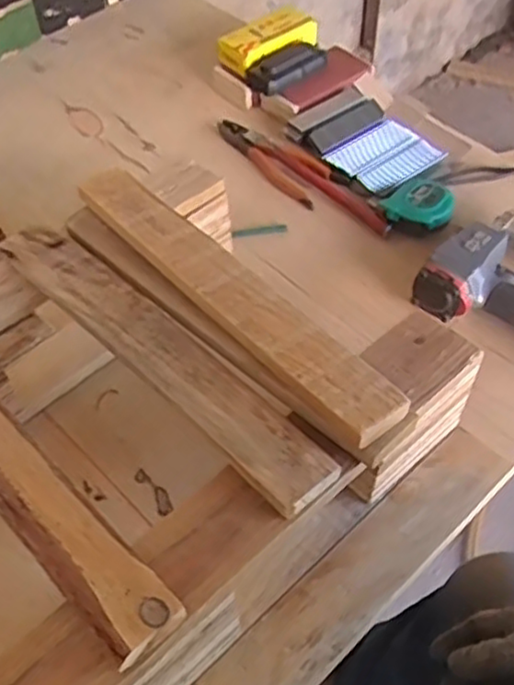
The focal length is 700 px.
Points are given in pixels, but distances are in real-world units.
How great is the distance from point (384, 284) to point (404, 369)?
0.745ft

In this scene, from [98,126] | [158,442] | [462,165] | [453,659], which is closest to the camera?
[453,659]

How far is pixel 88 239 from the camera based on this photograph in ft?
2.020

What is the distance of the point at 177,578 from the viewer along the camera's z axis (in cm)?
43.0

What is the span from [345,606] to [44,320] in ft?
1.358

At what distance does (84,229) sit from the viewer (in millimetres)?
619

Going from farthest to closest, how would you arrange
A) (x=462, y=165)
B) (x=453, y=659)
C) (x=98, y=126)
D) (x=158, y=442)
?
(x=98, y=126), (x=462, y=165), (x=158, y=442), (x=453, y=659)

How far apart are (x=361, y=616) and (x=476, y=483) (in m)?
0.159

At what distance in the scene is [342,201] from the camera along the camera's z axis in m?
0.828

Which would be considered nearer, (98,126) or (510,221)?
(510,221)

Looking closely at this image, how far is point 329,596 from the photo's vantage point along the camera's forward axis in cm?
52.4

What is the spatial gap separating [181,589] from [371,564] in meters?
0.182

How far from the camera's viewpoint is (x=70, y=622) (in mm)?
415

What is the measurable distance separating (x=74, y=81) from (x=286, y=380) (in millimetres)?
675

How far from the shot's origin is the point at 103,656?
1.306 ft

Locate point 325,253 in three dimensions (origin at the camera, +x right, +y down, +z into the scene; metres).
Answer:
(0.076, -0.096, 0.783)

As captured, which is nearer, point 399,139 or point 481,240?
point 481,240

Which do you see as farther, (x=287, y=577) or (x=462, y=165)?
(x=462, y=165)

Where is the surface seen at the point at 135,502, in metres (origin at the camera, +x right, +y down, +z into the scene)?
(-0.107, 0.141, 0.605)

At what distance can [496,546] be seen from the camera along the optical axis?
1149 millimetres

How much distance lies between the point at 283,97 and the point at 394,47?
92.7 cm

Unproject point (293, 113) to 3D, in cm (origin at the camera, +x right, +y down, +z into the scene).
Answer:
(4.6, -28.0, 90.3)

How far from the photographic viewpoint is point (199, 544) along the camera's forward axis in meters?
0.449
